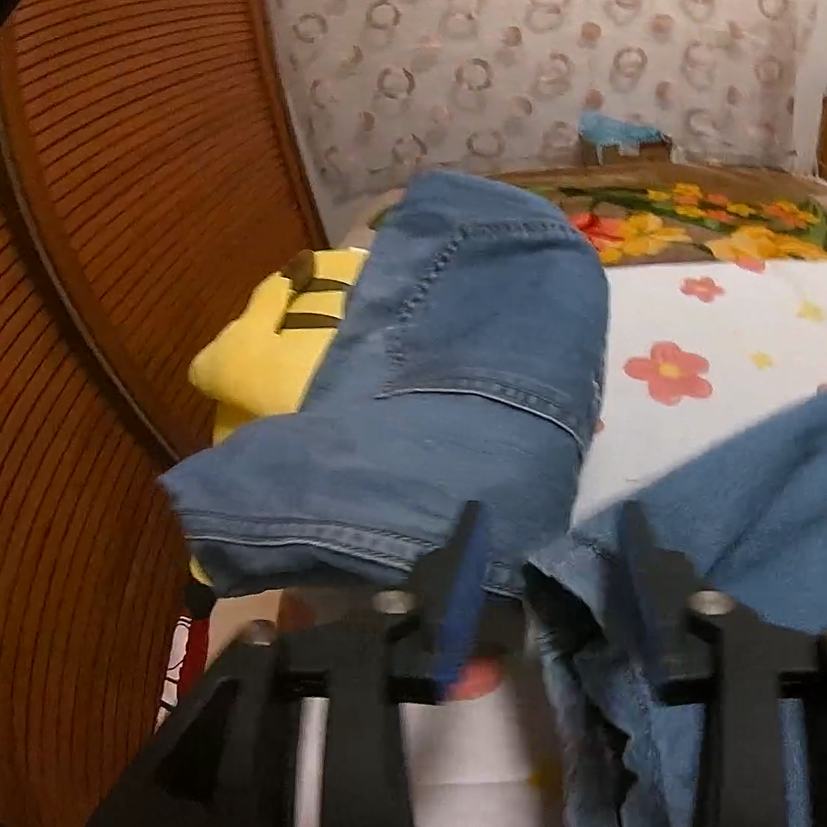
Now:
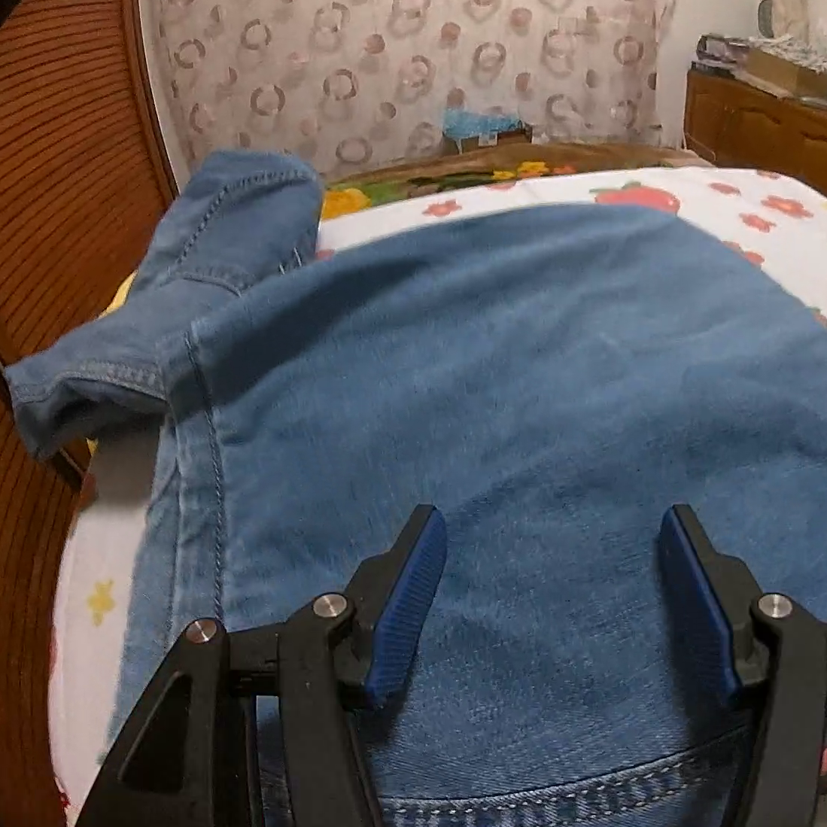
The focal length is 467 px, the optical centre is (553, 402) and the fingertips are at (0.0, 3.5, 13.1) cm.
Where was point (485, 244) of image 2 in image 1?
out of view
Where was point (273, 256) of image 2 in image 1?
[586, 368]
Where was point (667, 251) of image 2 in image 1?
out of view
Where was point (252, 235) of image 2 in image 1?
[522, 312]
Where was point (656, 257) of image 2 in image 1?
out of view
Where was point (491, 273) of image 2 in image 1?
out of view
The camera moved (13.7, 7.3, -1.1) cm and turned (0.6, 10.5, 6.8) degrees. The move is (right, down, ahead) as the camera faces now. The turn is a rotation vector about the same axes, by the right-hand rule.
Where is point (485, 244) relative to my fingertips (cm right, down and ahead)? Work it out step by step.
In image 1: out of view, so can't triangulate
Estimated depth ≈ 20.7 cm
Right of the camera ≈ -3.2 cm
Down from the camera ≈ -7.3 cm
From the fingertips = (right, down, depth) − fingertips = (-3.2, -7.3, 20.7) − (0.0, 3.5, 13.1) = (-3.2, -10.8, 7.6) cm
Is that point where the fingertips would close? no
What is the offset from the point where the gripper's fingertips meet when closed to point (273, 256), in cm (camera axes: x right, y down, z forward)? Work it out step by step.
In image 1: (586, 368)
Lens distortion: too large to triangulate
Estimated depth ≈ 22.4 cm
Right of the camera ≈ -16.1 cm
Down from the camera ≈ -8.4 cm
From the fingertips = (right, down, depth) − fingertips = (-16.1, -8.4, 22.4) − (0.0, 3.5, 13.1) = (-16.1, -11.9, 9.3) cm
Is that point where the fingertips would close? no
